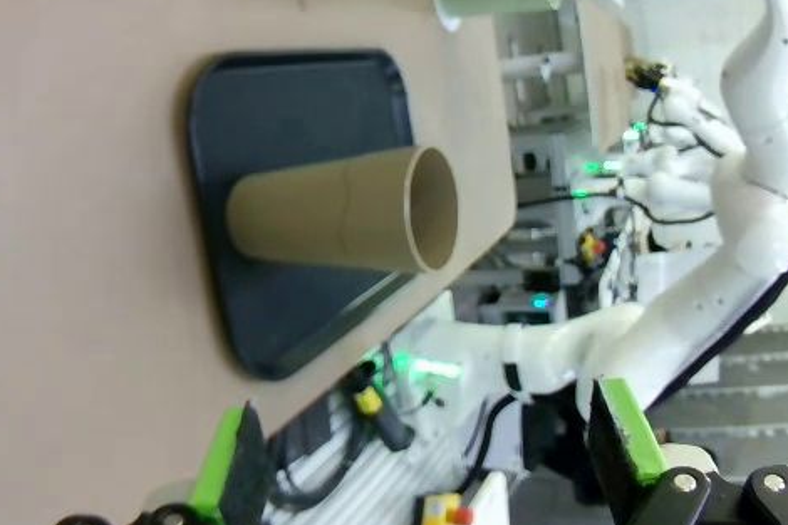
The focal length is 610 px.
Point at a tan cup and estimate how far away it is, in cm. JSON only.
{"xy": [378, 210], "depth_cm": 37.1}
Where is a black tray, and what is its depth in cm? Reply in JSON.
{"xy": [267, 109], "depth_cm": 50.0}
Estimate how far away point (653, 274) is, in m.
2.323
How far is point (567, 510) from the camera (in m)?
3.554
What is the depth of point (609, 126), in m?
2.314
